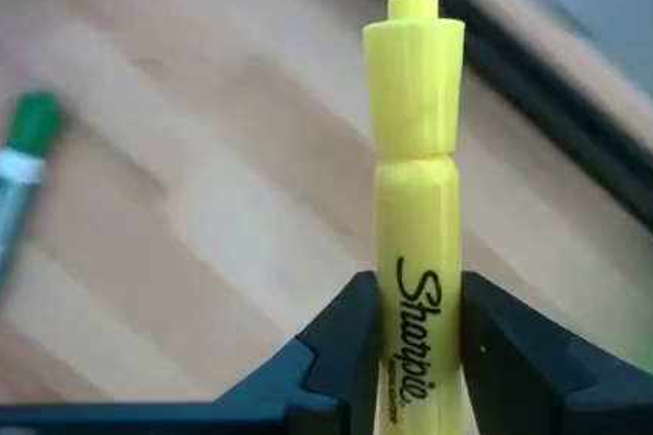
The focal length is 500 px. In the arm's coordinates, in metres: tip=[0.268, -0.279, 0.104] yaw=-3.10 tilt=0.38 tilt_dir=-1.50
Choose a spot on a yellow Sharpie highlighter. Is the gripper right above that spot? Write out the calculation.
Yellow Sharpie highlighter: at (414, 172)
Where the gripper would land: (426, 297)
Error right in the picture ≈ -0.004 m
Error up in the picture ≈ 0.025 m
Picture right, in the arm's axes = (cos(yaw), sin(yaw)) = (cos(-3.10), sin(-3.10)) = (-0.999, -0.042)
Picture up, in the arm's axes = (-sin(yaw), cos(yaw)) = (0.042, -0.999)
Move = error right × picture right + error up × picture up = -0.004 × (-0.999, -0.042) + 0.025 × (0.042, -0.999) = (0.005, -0.025) m
Target = tip + move = (0.268, -0.279) + (0.005, -0.025) = (0.273, -0.304) m
Length of the move = √(0.005² + (-0.025)²) = 0.025 m
Lined up (within 0.02 m)? 0.025 ≥ 0.02, so no
